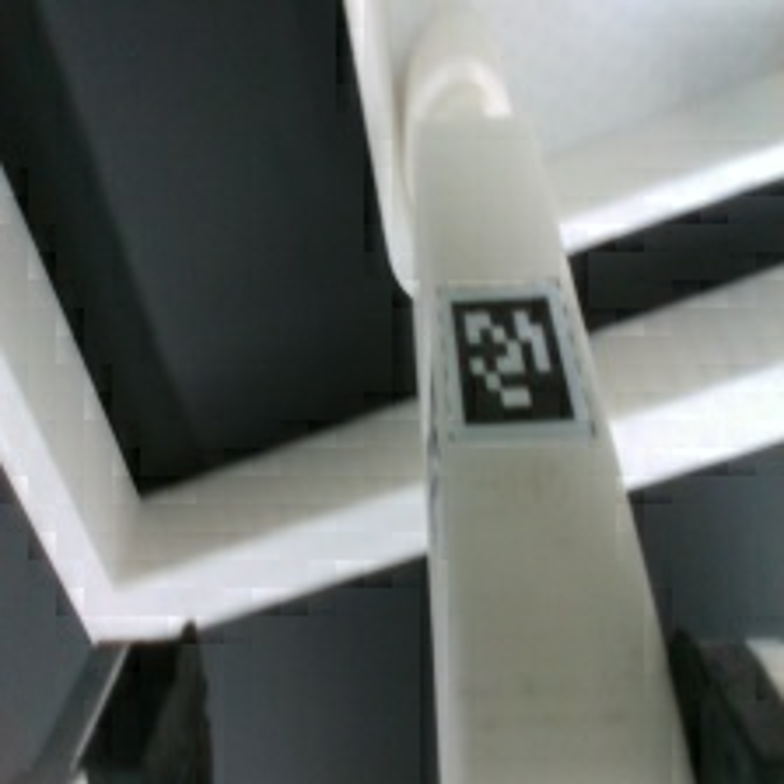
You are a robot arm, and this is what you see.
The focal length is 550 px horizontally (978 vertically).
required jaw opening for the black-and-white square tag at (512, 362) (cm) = 2.4
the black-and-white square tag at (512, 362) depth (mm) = 109
